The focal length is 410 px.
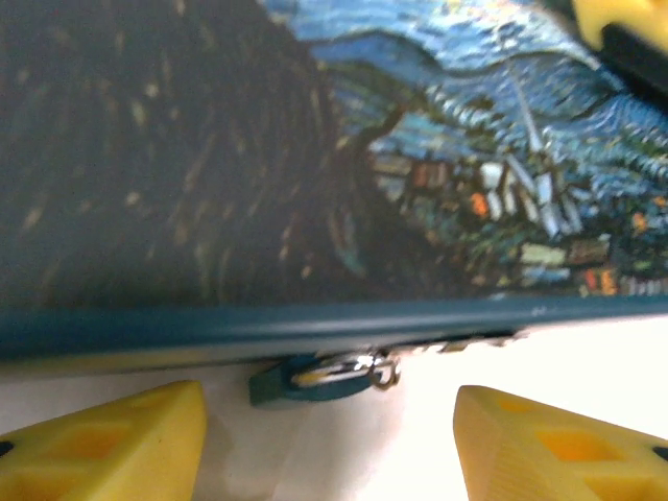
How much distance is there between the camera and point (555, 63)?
67 mm

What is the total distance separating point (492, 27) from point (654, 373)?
7.26 inches

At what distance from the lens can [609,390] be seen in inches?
6.34

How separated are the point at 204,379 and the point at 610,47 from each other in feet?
0.362

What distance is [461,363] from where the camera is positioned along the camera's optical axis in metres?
0.136

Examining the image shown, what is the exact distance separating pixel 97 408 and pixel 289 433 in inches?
1.84

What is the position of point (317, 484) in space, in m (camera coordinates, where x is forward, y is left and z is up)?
(0.103, 0.002, -0.058)

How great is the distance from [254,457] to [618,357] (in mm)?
157

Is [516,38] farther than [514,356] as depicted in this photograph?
No

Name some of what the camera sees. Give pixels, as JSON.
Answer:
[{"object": "small teal padlock", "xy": [313, 380]}, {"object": "Starry Night box", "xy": [313, 157]}]

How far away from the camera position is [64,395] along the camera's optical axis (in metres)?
0.088

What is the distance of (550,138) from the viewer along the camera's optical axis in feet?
0.206

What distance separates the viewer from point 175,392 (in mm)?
83

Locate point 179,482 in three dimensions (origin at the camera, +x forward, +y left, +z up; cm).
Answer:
(8.0, 2.9, -4.5)

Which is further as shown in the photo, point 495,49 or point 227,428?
point 227,428

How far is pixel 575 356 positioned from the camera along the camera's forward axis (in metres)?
0.159

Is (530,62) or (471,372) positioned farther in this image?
(471,372)

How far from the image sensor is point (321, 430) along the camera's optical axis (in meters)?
0.108
